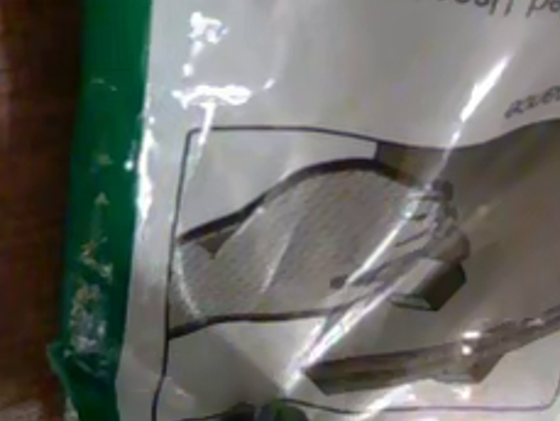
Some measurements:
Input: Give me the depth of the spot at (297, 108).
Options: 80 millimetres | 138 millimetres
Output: 80 millimetres
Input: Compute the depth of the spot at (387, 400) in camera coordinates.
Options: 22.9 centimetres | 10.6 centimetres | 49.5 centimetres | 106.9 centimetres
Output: 10.6 centimetres
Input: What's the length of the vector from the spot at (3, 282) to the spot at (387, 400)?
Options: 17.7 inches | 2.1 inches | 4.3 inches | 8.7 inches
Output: 2.1 inches
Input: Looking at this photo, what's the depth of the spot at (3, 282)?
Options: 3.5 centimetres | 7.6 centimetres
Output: 7.6 centimetres
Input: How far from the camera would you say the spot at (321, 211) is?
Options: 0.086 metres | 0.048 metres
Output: 0.086 metres
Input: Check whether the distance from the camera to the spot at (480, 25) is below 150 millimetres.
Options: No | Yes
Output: Yes
